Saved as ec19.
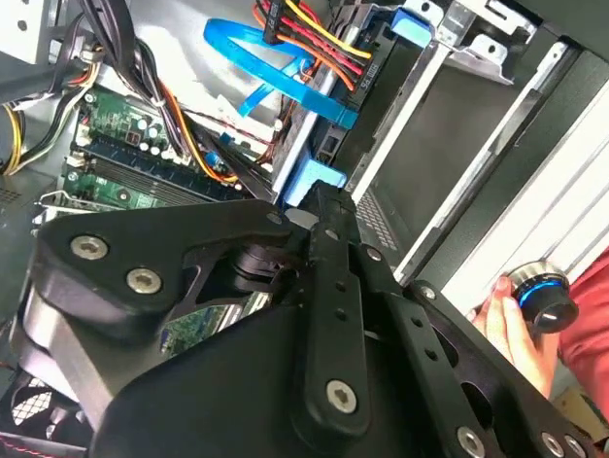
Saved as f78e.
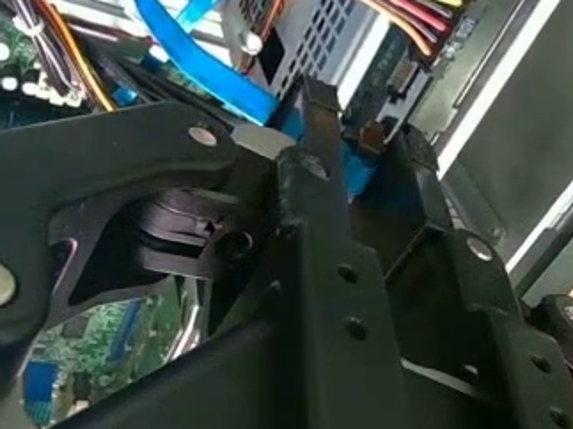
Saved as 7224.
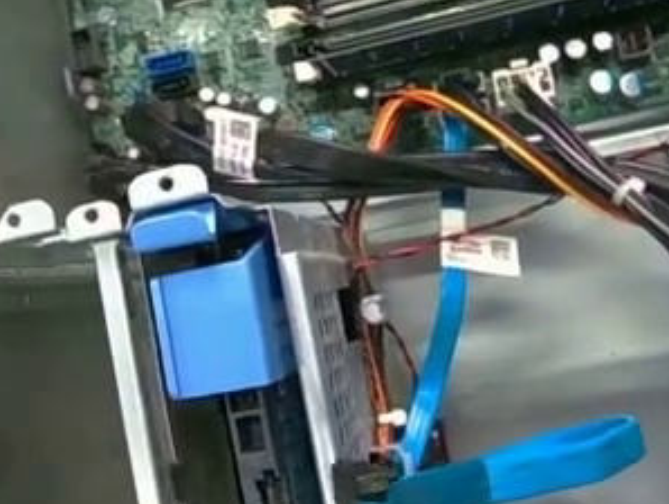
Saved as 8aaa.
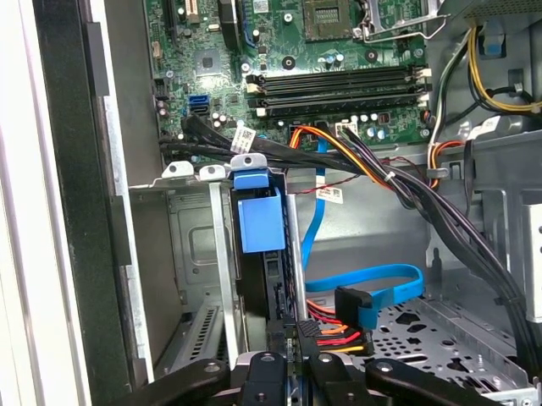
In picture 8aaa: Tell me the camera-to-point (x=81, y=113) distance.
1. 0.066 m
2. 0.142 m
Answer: 2.
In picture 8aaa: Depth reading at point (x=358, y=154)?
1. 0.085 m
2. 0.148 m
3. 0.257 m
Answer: 3.
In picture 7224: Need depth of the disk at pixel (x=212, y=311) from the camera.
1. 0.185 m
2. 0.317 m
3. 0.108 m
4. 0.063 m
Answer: 1.
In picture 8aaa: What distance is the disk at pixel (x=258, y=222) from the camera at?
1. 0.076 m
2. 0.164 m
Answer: 2.
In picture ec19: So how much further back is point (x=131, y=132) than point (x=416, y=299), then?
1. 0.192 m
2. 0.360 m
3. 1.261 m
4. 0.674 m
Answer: 1.
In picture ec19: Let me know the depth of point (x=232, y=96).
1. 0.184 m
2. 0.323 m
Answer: 2.
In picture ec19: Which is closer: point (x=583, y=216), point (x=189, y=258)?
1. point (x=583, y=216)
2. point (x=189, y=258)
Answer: 2.
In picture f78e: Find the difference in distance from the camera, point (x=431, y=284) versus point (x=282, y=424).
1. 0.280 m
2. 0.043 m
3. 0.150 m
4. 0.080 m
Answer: 2.
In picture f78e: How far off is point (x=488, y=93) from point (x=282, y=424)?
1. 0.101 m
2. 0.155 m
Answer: 2.
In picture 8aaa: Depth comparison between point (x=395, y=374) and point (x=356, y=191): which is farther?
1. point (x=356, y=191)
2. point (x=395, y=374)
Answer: 1.
